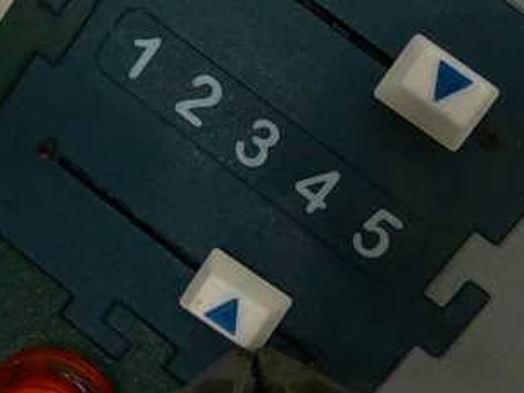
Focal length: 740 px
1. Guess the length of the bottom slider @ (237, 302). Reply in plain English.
Roughly 1.9 cm at its longest.
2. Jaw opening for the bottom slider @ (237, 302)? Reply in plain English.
My estimate is 1.4 cm.
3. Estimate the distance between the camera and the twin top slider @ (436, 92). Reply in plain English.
Approximately 12.7 cm.
